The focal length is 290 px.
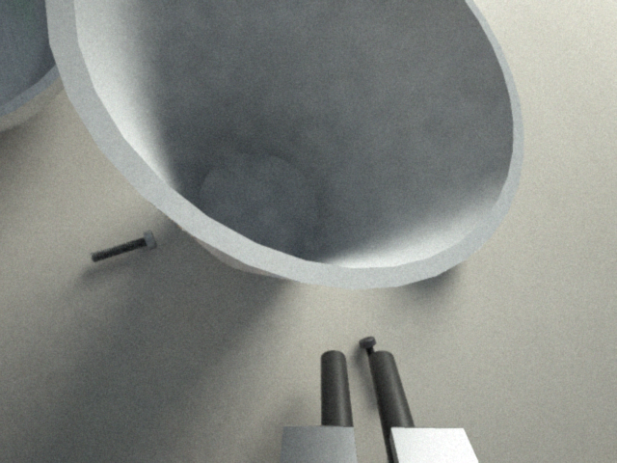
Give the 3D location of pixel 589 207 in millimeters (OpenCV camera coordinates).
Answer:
(216, -18, 221)

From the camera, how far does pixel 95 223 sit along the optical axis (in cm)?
11.3

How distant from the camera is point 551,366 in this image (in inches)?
6.68

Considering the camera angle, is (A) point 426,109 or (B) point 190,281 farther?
(B) point 190,281

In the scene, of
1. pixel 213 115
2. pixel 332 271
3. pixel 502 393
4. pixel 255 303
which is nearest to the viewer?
pixel 332 271

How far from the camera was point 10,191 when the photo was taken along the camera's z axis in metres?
0.107

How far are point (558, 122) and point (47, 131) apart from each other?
1.104 feet

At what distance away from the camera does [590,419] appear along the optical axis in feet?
0.555

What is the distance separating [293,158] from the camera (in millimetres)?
139

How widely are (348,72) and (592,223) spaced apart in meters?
0.239

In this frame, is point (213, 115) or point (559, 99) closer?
point (213, 115)

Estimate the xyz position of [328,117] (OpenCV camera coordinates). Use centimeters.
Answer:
(0.8, -4.4, 11.2)

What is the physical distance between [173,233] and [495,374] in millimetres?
178

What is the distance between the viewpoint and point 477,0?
244mm

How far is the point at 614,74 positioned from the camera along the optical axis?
292 mm

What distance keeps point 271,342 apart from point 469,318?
0.365ft

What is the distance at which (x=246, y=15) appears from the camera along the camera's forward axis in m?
0.079
